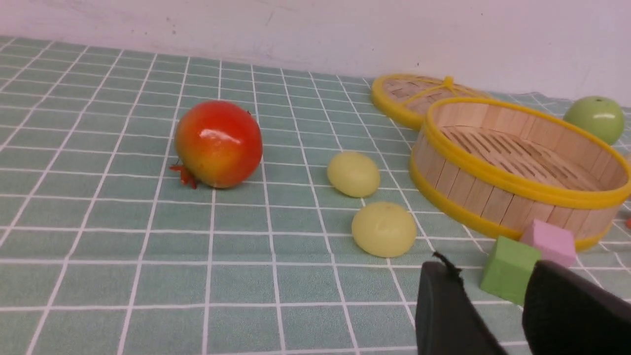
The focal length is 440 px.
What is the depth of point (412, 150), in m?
0.53
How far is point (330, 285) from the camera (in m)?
0.34
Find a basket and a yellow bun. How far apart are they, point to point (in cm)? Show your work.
Basket: at (538, 156), depth ≈ 55.4 cm
Yellow bun: at (353, 175), depth ≈ 44.1 cm
Difference in the image plane ≈ 23.8 cm
Depth difference = 55.4 − 44.1 = 11.3 cm
Total distance = √(difference in the image plane² + depth difference²) = √(23.8² + 11.3²) = 26.3 cm
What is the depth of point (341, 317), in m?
0.32
